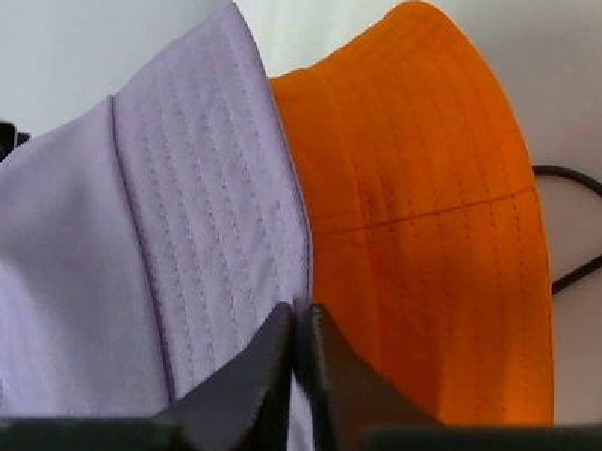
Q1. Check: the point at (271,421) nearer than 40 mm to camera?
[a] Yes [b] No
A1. [b] No

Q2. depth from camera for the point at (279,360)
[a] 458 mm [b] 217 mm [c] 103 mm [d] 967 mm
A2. [c] 103 mm

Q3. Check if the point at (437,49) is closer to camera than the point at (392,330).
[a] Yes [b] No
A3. [b] No

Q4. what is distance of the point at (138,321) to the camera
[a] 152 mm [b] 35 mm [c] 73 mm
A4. [a] 152 mm

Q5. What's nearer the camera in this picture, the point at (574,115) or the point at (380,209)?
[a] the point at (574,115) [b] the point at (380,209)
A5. [b] the point at (380,209)

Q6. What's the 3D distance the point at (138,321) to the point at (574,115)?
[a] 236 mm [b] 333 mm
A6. [a] 236 mm

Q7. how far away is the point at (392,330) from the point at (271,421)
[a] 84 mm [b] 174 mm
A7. [a] 84 mm

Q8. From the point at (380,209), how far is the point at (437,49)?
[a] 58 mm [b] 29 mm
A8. [a] 58 mm

